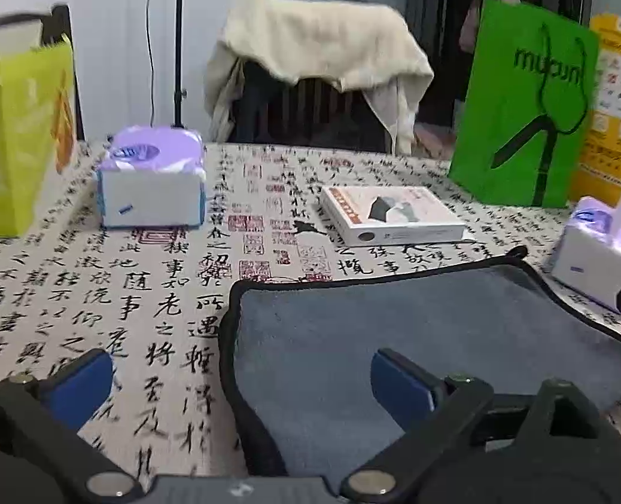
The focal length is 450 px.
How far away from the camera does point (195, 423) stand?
0.232 meters

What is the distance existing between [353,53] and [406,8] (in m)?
0.841

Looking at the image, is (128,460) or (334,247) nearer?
(128,460)

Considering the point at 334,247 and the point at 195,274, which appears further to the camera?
the point at 334,247

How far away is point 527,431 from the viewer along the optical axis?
0.073m

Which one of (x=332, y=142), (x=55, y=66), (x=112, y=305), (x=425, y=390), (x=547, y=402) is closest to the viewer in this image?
(x=547, y=402)

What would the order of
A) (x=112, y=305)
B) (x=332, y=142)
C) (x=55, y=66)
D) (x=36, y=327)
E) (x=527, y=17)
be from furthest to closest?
1. (x=332, y=142)
2. (x=527, y=17)
3. (x=55, y=66)
4. (x=112, y=305)
5. (x=36, y=327)

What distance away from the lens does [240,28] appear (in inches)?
46.12

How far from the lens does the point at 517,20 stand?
467 mm

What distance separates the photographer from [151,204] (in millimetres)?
394

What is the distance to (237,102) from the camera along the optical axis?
4.285 ft

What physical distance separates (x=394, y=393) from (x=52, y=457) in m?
0.098

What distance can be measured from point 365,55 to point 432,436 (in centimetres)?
138.3

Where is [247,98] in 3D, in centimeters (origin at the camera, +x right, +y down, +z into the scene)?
(-18.2, -46.2, 128.3)

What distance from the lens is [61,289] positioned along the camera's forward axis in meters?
0.312

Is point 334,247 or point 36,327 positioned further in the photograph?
point 334,247

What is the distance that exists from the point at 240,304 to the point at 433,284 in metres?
0.168

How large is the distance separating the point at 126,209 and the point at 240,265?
0.123 m

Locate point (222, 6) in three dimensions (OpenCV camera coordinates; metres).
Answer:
(-0.321, -0.974, 1.556)

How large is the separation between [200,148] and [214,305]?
7.69 inches

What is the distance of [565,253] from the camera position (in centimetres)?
40.5

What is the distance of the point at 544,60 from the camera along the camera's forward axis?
0.488m

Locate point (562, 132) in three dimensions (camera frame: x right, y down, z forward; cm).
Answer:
(36.3, -16.3, 54.4)
